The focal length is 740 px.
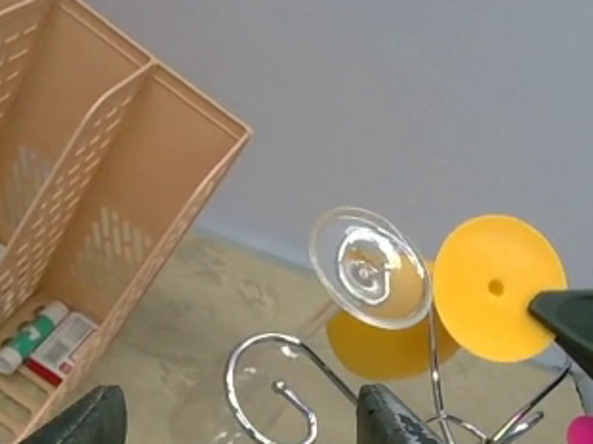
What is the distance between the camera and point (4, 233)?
634 mm

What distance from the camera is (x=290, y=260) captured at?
89.9cm

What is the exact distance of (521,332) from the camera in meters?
0.369

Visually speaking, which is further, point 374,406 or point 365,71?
point 365,71

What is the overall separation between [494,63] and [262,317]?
13.97 inches

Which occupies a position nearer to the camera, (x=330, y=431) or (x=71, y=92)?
(x=71, y=92)

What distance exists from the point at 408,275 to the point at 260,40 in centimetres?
41.4

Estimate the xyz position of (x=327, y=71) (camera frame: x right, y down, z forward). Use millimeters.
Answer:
(30, -148, 749)

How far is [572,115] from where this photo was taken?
0.793 m

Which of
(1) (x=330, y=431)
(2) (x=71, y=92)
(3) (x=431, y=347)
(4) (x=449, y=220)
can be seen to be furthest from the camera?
(4) (x=449, y=220)

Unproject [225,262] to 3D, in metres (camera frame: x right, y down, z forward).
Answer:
(-0.080, 0.046, 0.835)

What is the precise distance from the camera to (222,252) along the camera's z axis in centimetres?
84.3

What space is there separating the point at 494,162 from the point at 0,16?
0.553 metres

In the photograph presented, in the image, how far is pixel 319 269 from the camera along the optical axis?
34.2 cm

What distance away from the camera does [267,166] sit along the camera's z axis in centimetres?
82.4

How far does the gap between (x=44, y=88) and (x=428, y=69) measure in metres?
0.379

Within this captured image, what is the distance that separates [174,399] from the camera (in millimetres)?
671

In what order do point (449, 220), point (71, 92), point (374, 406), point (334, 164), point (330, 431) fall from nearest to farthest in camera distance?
point (374, 406), point (71, 92), point (330, 431), point (334, 164), point (449, 220)

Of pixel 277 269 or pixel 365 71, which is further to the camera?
pixel 277 269

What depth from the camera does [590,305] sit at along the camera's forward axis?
37.0 centimetres

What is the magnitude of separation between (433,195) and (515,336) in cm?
50.2

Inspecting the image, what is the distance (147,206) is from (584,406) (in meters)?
0.770

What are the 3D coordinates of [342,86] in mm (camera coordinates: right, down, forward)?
(46, -135, 759)
